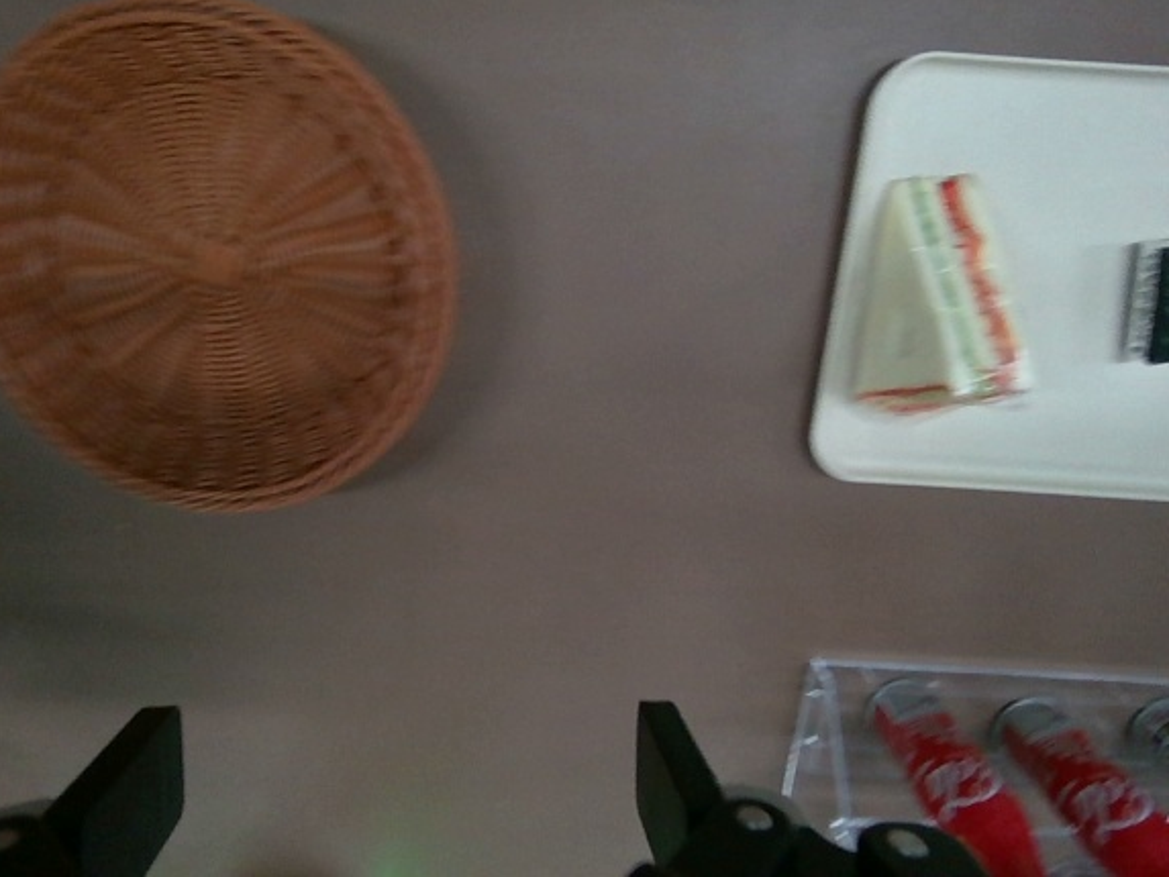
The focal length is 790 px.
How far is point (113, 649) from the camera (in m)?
0.582
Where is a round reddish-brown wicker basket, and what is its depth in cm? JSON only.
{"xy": [198, 245], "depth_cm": 49.4}
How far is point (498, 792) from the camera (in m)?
0.607
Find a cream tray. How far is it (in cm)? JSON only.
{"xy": [1070, 451], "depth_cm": 52.6}
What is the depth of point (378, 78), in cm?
47.7
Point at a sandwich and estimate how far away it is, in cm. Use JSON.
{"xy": [937, 296], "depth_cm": 44.3}
